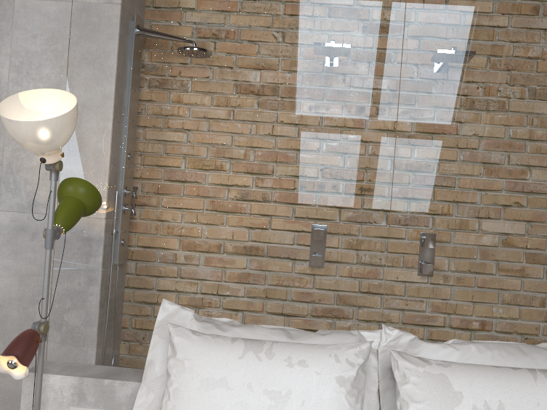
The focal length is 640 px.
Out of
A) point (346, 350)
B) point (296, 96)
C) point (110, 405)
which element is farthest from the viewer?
point (296, 96)

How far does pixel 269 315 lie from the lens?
8.82ft

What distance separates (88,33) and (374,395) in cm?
189

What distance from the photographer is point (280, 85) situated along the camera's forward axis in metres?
2.70

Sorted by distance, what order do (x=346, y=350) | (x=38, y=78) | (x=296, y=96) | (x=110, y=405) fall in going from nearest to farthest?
(x=346, y=350) < (x=110, y=405) < (x=296, y=96) < (x=38, y=78)

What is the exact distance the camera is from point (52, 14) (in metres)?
3.44

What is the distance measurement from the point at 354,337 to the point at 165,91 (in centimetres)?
128

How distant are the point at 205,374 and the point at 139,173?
993mm

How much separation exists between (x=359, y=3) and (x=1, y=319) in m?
2.42

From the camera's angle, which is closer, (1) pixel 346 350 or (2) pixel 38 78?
(1) pixel 346 350

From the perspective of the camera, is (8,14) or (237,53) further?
(8,14)

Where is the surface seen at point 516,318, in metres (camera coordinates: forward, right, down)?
(2.61, 0.99, 0.47)

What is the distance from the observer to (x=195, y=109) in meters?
2.73

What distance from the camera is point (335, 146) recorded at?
8.79 ft

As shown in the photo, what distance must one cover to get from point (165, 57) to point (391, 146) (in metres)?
1.02

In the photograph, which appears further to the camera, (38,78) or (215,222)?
(38,78)

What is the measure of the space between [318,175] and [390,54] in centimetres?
58

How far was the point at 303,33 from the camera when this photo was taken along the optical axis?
8.86 feet

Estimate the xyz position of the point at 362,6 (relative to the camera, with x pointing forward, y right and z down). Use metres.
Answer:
(2.68, 0.37, -0.83)

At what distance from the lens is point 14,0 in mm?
3460

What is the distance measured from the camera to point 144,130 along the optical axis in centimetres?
274

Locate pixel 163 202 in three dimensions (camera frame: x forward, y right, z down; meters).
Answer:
(2.73, -0.46, -0.01)

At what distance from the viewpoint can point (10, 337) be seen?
3.42m
